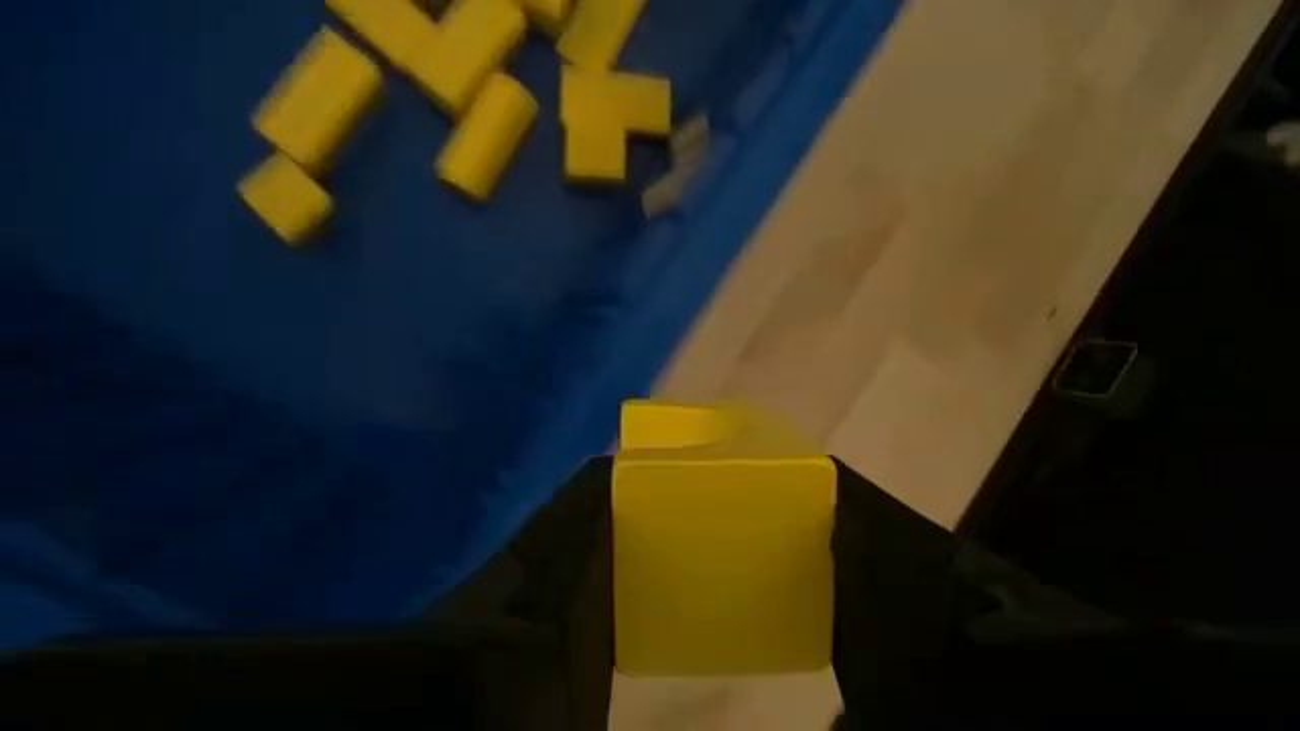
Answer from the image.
Measured end to end, the yellow block @ (484,141) is approximately 63 millimeters.
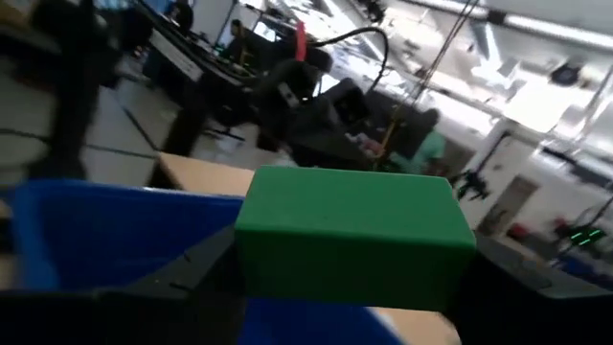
Measured end to end, the green block @ (354,236) is approximately 61 millimeters.
